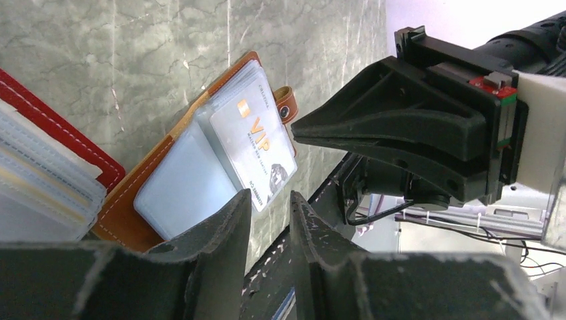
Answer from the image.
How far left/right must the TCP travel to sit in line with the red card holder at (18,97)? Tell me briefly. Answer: My estimate is 8.6 centimeters to the left.
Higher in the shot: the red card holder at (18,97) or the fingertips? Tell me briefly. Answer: The red card holder at (18,97) is higher in the shot.
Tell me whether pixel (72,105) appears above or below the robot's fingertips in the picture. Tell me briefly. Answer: Pixel (72,105) appears above the robot's fingertips in the picture.
